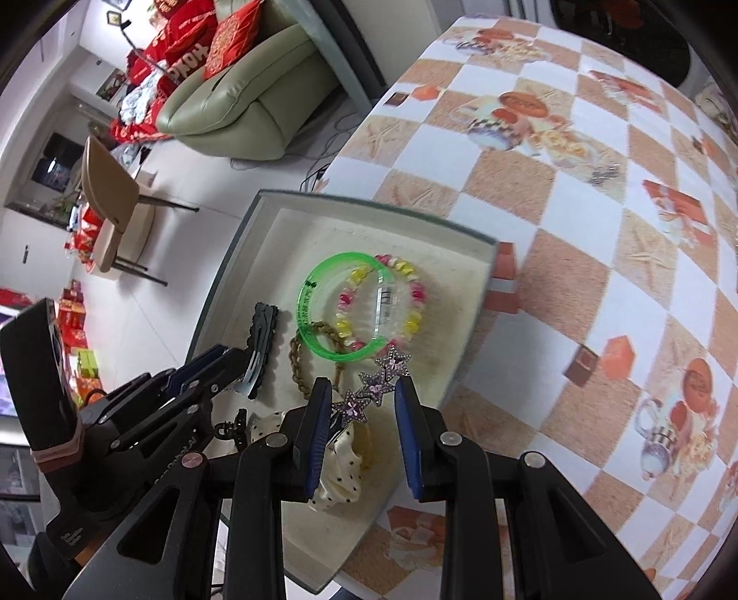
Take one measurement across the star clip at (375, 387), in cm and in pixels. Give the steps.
Physical size ≈ 1.5 cm
Opposite edges: (373, 403), (377, 372)
Apparent size = √((377 − 373)² + (403 − 372)²) = 31 px
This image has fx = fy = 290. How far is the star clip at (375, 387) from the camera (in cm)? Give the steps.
Distance from the camera = focal length × physical size / apparent size = 290 × 1.5 / 31 = 14.0 cm
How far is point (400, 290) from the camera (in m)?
0.193
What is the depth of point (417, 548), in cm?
16.1
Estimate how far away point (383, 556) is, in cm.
16.7
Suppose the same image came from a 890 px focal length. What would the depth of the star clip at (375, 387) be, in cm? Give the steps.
Distance from the camera = focal length × physical size / apparent size = 890 × 1.5 / 31 = 43.1 cm
